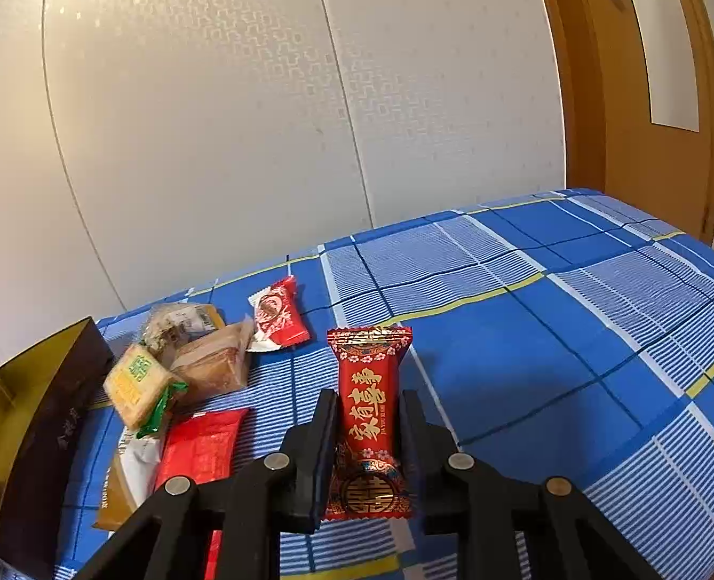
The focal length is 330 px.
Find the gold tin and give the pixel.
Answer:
(49, 408)

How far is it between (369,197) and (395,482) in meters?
0.382

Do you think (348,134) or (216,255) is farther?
(216,255)

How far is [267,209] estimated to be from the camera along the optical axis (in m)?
0.403

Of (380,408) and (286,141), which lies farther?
(286,141)

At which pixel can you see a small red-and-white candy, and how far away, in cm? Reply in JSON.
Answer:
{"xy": [279, 314], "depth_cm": 25.2}

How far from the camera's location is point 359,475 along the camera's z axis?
97mm

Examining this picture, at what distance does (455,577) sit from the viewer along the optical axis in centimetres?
8.6

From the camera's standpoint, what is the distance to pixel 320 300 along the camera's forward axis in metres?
0.286

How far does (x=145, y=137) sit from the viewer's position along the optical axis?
1.045 ft

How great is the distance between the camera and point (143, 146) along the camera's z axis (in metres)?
0.323

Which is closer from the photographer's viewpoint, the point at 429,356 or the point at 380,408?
the point at 380,408

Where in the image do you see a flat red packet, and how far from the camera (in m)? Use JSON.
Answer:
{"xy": [201, 447], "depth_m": 0.154}

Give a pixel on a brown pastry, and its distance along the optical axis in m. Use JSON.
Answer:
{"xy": [212, 362], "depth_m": 0.204}

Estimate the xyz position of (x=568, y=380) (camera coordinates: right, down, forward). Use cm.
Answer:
(12.0, 5.0, 15.3)

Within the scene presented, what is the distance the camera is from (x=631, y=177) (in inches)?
16.61

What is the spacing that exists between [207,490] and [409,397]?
0.238ft

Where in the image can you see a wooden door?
[636, 71]

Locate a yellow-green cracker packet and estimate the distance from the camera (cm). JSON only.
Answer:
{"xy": [134, 383], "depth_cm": 18.5}

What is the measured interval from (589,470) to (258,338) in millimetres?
233

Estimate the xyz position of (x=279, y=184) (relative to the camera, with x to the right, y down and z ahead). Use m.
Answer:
(-0.097, -0.133, 0.393)

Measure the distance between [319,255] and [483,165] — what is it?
27.9 centimetres

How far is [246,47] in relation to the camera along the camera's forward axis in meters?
0.299
